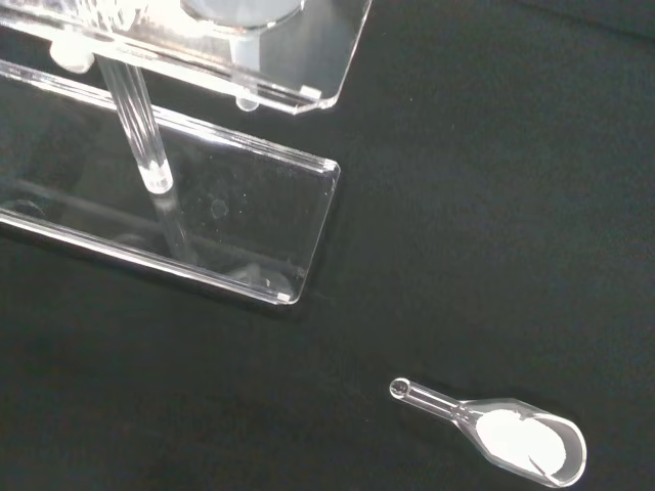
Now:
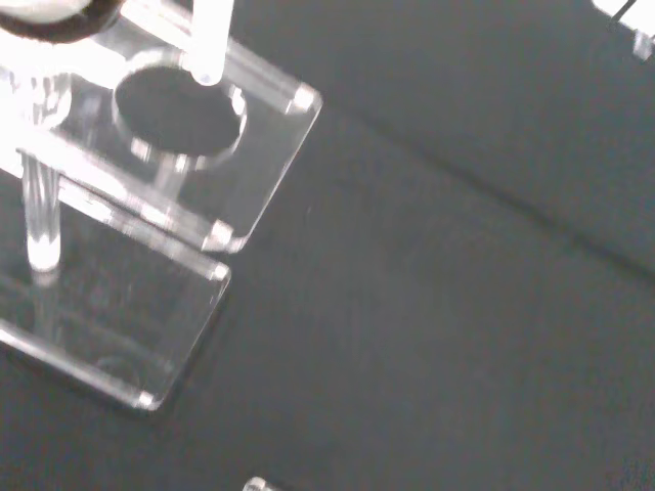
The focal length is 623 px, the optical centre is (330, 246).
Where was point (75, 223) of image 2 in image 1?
[180, 145]
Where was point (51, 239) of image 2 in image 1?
[159, 162]
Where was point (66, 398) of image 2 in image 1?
[211, 309]
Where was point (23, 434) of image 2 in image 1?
[181, 347]
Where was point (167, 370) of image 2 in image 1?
[298, 267]
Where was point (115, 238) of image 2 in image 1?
[220, 153]
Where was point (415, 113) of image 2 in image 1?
out of view
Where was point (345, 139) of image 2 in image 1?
out of view
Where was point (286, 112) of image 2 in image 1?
out of view
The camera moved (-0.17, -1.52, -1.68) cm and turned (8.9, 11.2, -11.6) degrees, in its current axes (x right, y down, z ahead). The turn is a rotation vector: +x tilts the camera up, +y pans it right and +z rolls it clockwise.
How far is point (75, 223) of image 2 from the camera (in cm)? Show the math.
Match in image 1: (180, 145)
Lens distortion: small
Without the rotation = (180, 145) rotated by (-8.9, -11.2, 11.6) degrees = (63, 197)
Shift in y = 197 - 223 = -26 px
Pixels from centre = 197 - 246 = -49 px
Depth = (focal length × move down - pixels from centre × move ahead) / shift = (623 × (-1.52) - (-49) × (-1.68)) / (-26) = (-946.96 - 82.32) / (-26) = -1029.28 / (-26) = 39.6 cm
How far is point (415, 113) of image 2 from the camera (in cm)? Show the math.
Match in image 1: out of view, so can't triangulate
Depth by eye ≈ 55.0 cm
